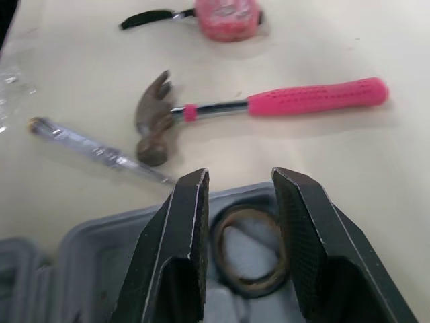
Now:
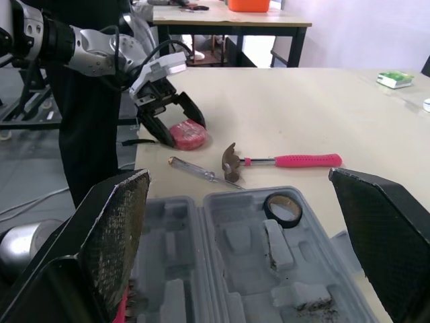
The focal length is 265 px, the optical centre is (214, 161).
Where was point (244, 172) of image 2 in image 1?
[186, 137]
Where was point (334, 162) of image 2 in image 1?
[369, 99]
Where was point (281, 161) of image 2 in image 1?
[261, 105]
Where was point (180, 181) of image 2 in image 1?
[50, 172]
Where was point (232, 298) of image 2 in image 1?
out of view
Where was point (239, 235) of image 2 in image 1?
out of view
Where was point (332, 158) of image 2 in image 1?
[369, 89]
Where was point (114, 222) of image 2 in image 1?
on the gripper
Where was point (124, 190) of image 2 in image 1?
on the gripper
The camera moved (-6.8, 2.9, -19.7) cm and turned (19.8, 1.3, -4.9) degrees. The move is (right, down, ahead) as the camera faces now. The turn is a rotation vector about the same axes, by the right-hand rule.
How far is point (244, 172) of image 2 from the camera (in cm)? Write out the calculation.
In image 1: (186, 137)
Lens distortion: small
Without the rotation = (186, 137) rotated by (-19.8, -1.3, 4.9) degrees = (177, 227)
Shift in x = 177 - 244 = -67 px
Pixels from centre = 177 - 214 = -37 px
Depth = (focal length × move right - pixels from centre × move ahead) / shift = (265 × (-6.8) - (-37) × (-19.7)) / (-67) = (-1802 - 728.9) / (-67) = -2530.9 / (-67) = 37.8 cm
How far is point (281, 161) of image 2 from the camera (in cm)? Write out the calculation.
In image 1: (261, 105)
Lens distortion: small
Without the rotation = (261, 105) rotated by (-19.8, -1.3, 4.9) degrees = (255, 201)
Shift in y = 201 - 161 = 40 px
Pixels from centre = 201 - 161 = 40 px
Depth = (focal length × move down - pixels from centre × move ahead) / shift = (265 × 2.9 - 40 × (-19.7)) / 40 = (768.5 - (-788)) / 40 = 1556.5 / 40 = 38.9 cm
